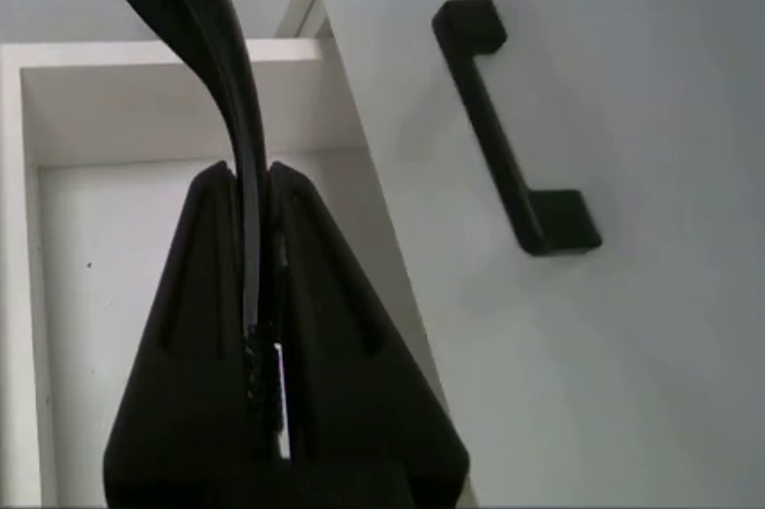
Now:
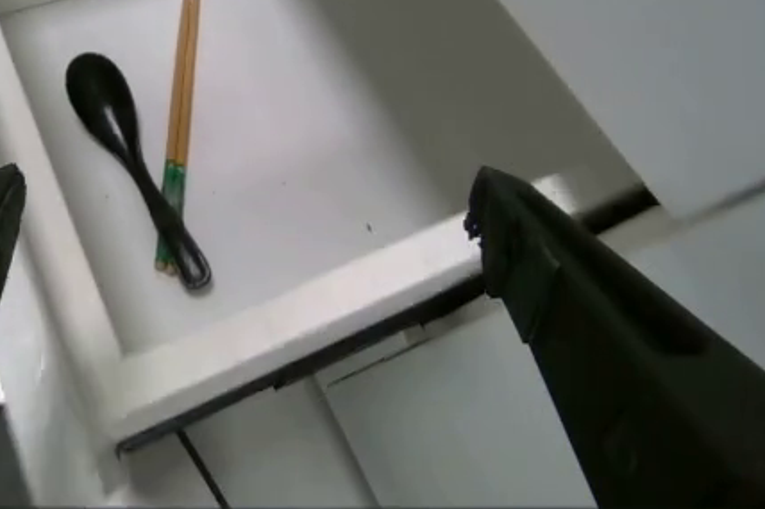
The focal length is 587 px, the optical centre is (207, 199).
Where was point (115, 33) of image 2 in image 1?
[141, 208]
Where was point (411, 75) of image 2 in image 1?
[394, 313]
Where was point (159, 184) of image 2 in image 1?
hidden
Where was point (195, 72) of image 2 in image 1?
hidden
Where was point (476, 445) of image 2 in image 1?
out of view
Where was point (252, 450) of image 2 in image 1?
out of view
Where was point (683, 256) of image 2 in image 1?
out of view
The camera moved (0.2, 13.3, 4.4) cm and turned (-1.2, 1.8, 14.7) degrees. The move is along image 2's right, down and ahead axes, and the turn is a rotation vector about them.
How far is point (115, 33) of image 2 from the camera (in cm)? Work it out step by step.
Match in image 1: (141, 208)
Lens distortion: small
With the camera's turn undone = (141, 208) rotated by (1.2, -1.8, -14.7) degrees = (125, 215)
Disparity in y = 215 - 33 = 182 px
Pixels from centre = 215 - 199 = 16 px
Depth = (focal length * move down - pixels from centre * move ahead) / disparity = (587 * 13.3 - 16 * 4.4) / 182 = (7807.1 - 70.4) / 182 = 7736.7 / 182 = 42.5 cm
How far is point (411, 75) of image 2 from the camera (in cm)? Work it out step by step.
Match in image 1: (394, 313)
Lens distortion: small
With the camera's turn undone = (394, 313) rotated by (1.2, -1.8, -14.7) degrees = (394, 251)
Disparity in y = 251 - 75 = 176 px
Pixels from centre = 251 - 199 = 52 px
Depth = (focal length * move down - pixels from centre * move ahead) / disparity = (587 * 13.3 - 52 * 4.4) / 176 = (7807.1 - 228.8) / 176 = 7578.3 / 176 = 43.1 cm
